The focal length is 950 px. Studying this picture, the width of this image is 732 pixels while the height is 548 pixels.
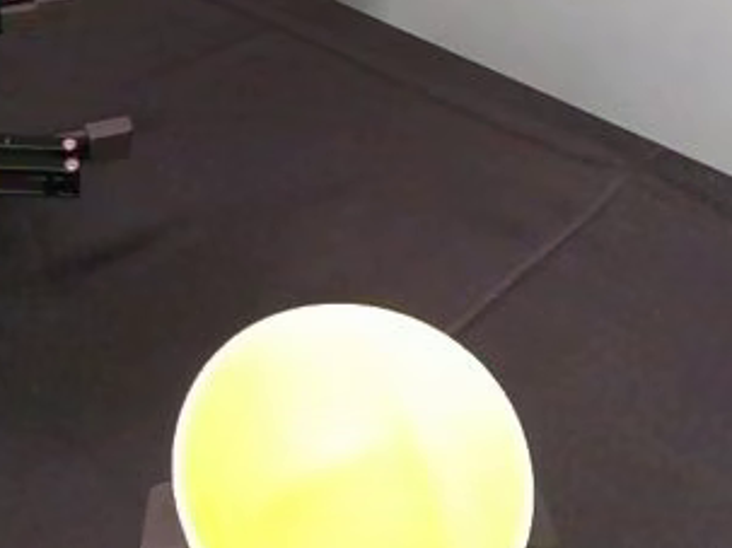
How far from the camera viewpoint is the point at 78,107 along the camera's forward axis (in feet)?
1.861

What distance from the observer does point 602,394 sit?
16.34 inches

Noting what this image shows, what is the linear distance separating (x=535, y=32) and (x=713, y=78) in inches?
7.05

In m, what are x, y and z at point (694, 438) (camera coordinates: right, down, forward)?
(0.131, 0.065, 0.400)

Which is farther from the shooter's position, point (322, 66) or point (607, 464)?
point (322, 66)

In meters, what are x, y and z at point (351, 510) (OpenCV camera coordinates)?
(-0.003, 0.047, 0.192)

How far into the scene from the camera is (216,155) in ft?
1.752

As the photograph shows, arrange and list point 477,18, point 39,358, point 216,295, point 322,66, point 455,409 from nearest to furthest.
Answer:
point 455,409, point 39,358, point 216,295, point 322,66, point 477,18

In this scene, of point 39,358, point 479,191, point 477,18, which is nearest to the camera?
point 39,358

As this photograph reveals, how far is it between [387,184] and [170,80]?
0.172 m

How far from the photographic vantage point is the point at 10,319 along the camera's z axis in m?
0.434

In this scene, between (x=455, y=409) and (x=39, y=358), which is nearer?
(x=455, y=409)

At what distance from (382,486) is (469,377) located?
0.033m

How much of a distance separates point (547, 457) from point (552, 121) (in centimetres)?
24.2

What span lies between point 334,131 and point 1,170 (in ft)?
0.798

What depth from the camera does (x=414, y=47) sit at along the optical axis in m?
0.630

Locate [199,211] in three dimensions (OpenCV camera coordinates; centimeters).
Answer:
(-8.8, -3.3, 49.6)

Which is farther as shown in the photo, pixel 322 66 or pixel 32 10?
pixel 322 66

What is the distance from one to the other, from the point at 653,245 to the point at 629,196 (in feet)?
0.125

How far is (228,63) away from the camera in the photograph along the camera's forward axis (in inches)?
24.02

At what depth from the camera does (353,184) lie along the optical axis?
1.699ft

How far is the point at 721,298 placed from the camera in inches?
18.10

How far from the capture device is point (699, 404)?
1.353 feet
